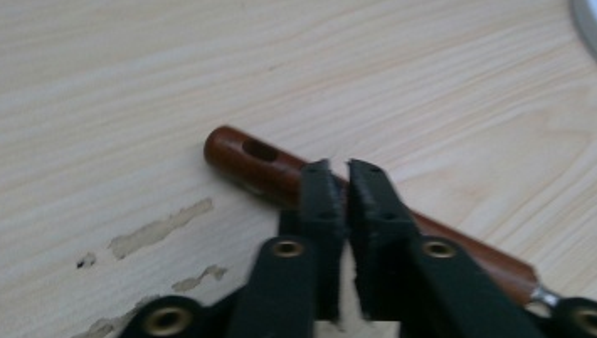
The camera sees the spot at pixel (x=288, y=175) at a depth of 13 centimetres.
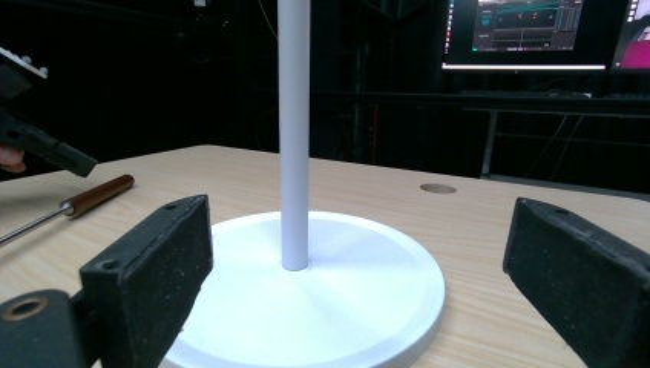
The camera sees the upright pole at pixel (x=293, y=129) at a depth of 21 centimetres.
